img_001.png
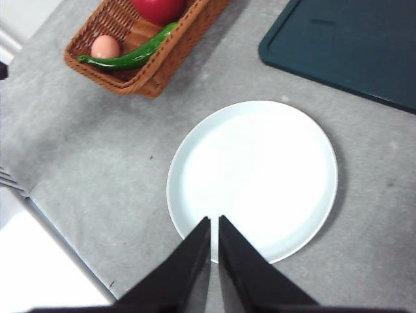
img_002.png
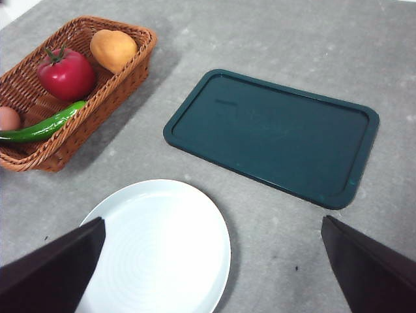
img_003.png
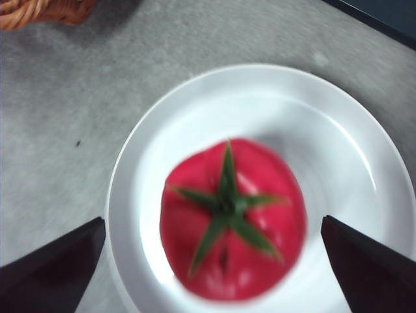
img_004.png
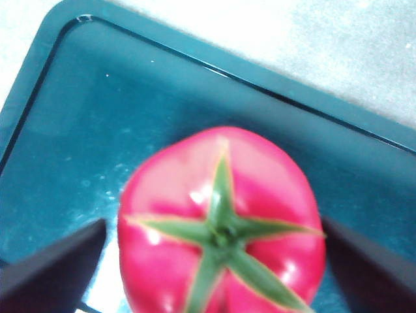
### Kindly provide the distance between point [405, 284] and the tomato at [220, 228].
Around 49 millimeters.

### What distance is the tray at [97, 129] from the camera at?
Around 158 millimeters.

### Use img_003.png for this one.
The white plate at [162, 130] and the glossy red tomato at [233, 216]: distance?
Around 96 millimeters.

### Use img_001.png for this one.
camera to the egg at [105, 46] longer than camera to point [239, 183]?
Yes.

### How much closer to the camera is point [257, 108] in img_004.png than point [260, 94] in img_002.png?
297 millimeters.

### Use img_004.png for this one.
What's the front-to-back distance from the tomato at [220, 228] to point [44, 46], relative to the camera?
Around 72 millimeters.

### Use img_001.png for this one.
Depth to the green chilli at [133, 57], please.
Around 433 millimeters.

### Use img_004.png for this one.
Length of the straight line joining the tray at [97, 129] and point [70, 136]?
Around 15 millimeters.

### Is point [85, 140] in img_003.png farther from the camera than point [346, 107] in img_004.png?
Yes.

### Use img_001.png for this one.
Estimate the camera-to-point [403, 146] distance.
Around 282 millimeters.

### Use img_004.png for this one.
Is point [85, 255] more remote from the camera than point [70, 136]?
No.

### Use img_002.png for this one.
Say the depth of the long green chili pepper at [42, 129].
Around 423 millimeters.

